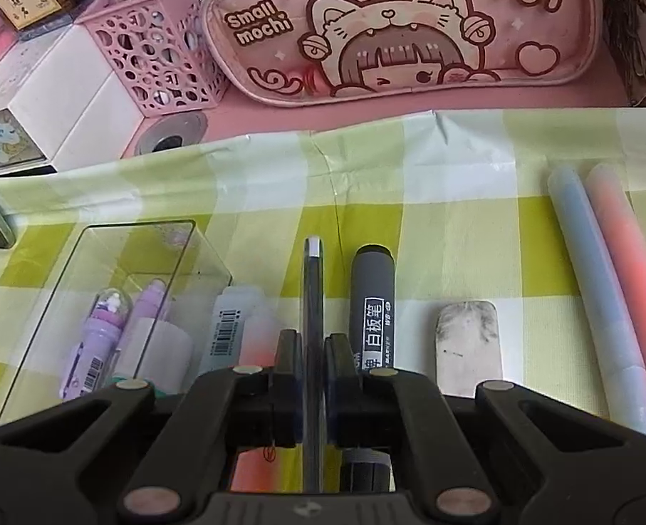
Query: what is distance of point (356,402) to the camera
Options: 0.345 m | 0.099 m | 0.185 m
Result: 0.099 m
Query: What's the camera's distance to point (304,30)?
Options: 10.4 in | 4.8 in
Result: 10.4 in
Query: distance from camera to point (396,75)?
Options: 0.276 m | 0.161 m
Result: 0.276 m
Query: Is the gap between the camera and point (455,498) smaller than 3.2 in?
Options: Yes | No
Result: Yes
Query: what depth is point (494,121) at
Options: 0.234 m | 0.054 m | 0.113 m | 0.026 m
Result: 0.234 m
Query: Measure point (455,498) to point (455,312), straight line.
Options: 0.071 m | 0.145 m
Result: 0.145 m
